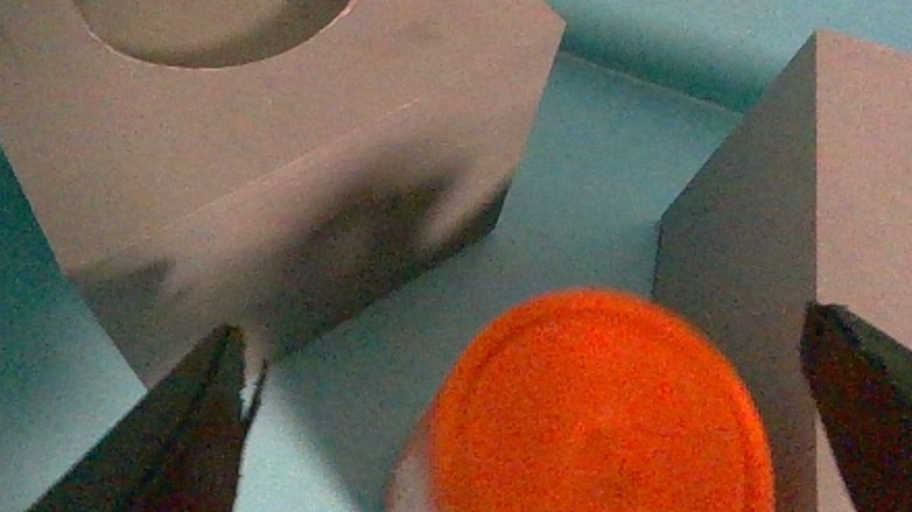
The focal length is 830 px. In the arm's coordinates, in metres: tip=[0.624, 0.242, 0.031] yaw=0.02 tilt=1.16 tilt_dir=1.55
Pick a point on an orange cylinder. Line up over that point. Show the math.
Orange cylinder: at (604, 457)
Where the gripper would land: (467, 376)
Error right in the picture ≈ 0.017 m
Error up in the picture ≈ -0.011 m
Picture right, in the arm's axes = (cos(yaw), sin(yaw)) = (cos(0.02), sin(0.02)) = (1.000, 0.020)
Picture up, in the arm's axes = (-sin(yaw), cos(yaw)) = (-0.020, 1.000)
Move = error right × picture right + error up × picture up = 0.017 × (1.000, 0.020) + (-0.011) × (-0.020, 1.000) = (0.017, -0.011) m
Goal = tip + move = (0.624, 0.242) + (0.017, -0.011) = (0.641, 0.231) m
Length of the move = √(0.017² + (-0.011)²) = 0.02025 m
Already lined up (within 0.02 m)? 0.02025 ≥ 0.02, so no
